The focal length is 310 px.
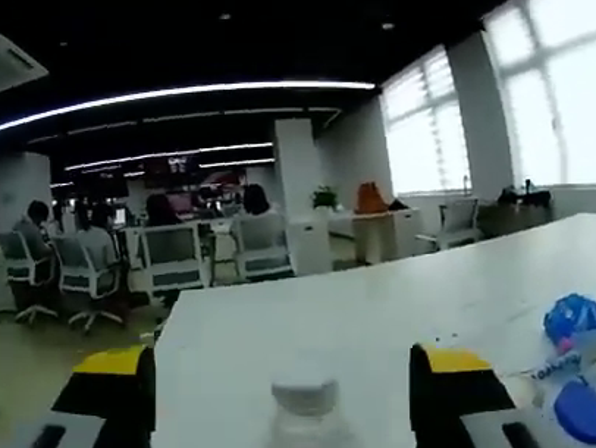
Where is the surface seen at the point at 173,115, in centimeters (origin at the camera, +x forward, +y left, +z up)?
(524.5, 231.6, 200.7)

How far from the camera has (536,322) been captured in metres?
0.420

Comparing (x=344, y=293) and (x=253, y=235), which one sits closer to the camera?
(x=344, y=293)

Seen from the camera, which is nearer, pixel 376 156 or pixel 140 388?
pixel 140 388

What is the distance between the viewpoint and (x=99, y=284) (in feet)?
7.572

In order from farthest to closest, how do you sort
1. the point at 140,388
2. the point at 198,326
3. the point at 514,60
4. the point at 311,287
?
the point at 514,60
the point at 311,287
the point at 198,326
the point at 140,388

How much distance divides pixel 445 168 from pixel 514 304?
3.672 metres

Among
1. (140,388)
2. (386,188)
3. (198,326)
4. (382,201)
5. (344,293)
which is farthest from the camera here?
(386,188)

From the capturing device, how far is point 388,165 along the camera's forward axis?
515.0cm

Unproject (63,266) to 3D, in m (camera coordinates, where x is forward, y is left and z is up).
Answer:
(2.293, 2.174, -0.435)

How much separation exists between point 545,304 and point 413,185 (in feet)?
14.139

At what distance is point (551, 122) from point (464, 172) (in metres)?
1.472

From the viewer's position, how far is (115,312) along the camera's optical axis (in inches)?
106.69

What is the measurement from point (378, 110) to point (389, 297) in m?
5.167

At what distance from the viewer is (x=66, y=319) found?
2.594 metres

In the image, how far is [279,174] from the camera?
18.745ft

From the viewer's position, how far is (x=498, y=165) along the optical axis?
274.1 cm

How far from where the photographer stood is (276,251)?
276.6 centimetres

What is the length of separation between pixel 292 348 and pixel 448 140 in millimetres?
3862

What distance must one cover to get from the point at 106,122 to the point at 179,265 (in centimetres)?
414.8

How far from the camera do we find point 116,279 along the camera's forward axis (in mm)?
2529

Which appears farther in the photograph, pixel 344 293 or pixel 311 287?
pixel 311 287

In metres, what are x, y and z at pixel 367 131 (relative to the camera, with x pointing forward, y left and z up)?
(5.666, -1.339, 1.748)
